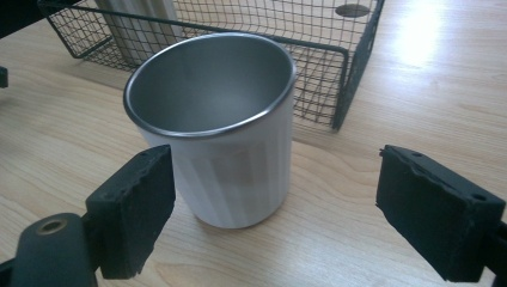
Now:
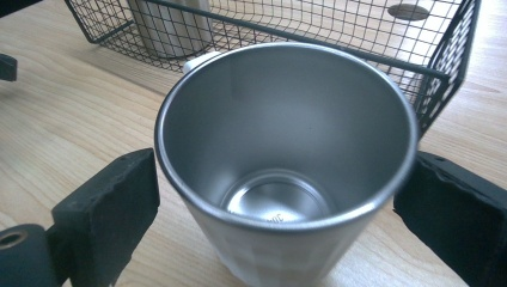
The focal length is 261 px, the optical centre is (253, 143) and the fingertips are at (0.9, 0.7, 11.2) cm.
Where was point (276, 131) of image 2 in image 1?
[223, 103]
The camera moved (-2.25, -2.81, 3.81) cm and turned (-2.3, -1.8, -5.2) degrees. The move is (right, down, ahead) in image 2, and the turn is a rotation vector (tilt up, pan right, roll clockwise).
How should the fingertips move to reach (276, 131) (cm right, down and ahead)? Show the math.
Same point in image 1: (223, 103)
Lens distortion: small
Corrected for the turn = (223, 103) rotated by (2.3, 1.8, 5.2) degrees = (235, 90)
Parallax in x = 235 - 276 = -41 px
Pixels from centre = 235 - 253 = -18 px
Depth = (focal length × move right - pixels from centre × move ahead) / parallax = (261 × (-2.25) - (-18) × 3.81) / (-41) = (-587.25 - (-68.58)) / (-41) = -518.67 / (-41) = 12.7 cm
Right of the camera = (x - centre x) × depth / focal length = (276 - 253) × 12.7 / 261 = 1.1 cm
Down from the camera = (y - centre y) × depth / focal length = (131 - 143) × 12.7 / 261 = -0.6 cm
From the fingertips = (right, down, depth) - fingertips = (1.1, -0.6, 12.7) - (0.9, 0.7, 11.2) = (0.2, -1.3, 1.5) cm
Between the fingers? no
